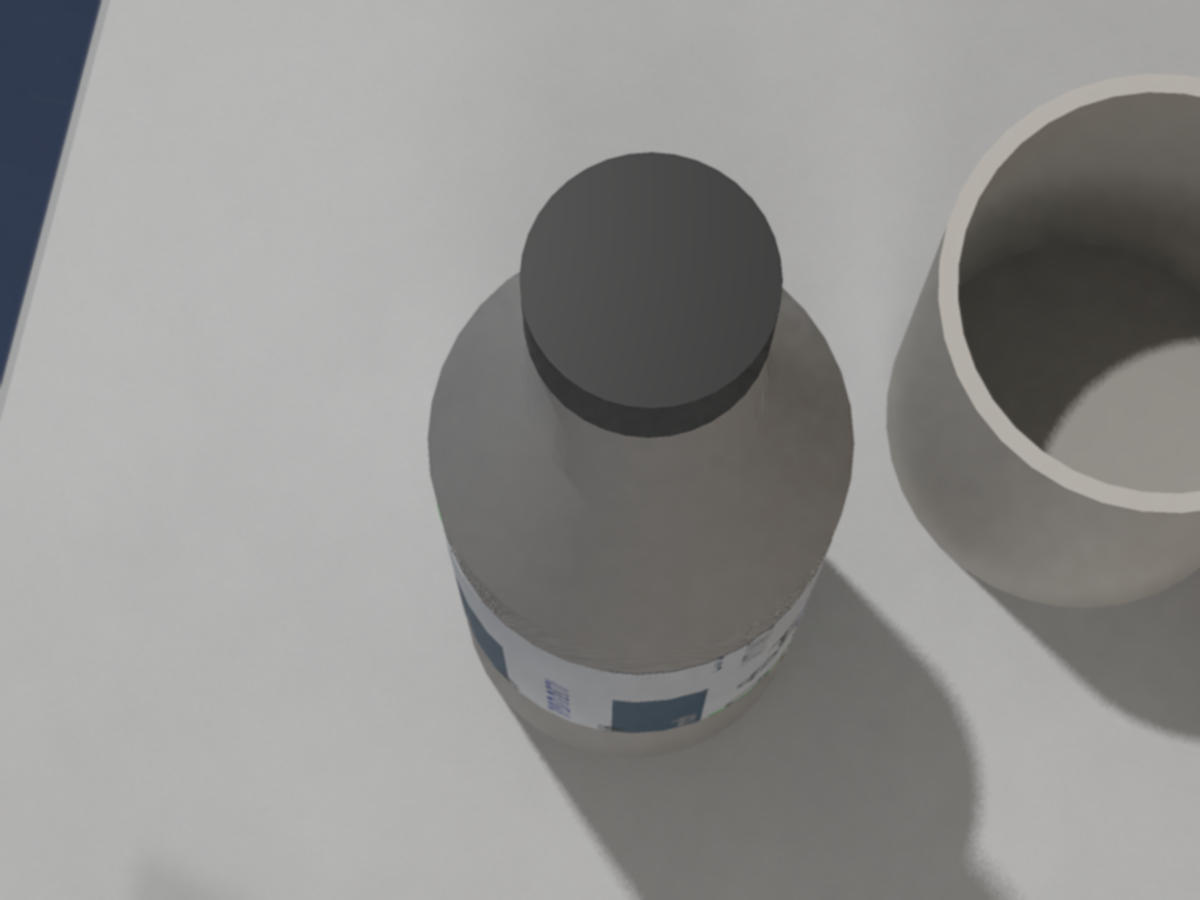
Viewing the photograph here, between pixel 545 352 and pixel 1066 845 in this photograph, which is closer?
pixel 545 352

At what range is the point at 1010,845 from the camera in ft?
1.986

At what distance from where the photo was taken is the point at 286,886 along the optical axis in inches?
23.78

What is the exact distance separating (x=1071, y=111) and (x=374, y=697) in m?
0.169

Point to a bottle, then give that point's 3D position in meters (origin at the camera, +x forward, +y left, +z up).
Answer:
(639, 460), at (0.416, -0.005, -0.001)

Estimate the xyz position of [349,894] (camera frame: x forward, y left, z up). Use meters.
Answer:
(0.604, 0.044, -0.079)

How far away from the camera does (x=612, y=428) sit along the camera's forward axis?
0.399m

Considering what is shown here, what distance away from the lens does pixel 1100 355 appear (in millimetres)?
619

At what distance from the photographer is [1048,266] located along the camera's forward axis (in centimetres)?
62.2

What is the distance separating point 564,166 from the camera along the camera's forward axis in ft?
2.066

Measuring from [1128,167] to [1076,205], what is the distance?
24 mm

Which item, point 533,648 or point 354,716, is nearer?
point 533,648

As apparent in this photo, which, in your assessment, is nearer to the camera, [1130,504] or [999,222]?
[1130,504]

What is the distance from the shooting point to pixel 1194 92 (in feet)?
1.744

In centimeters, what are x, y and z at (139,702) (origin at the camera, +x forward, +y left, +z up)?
(61.0, 8.2, -4.5)

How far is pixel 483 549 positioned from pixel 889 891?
0.164m

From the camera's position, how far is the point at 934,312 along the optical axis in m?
0.532

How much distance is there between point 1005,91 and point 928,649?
0.106 m
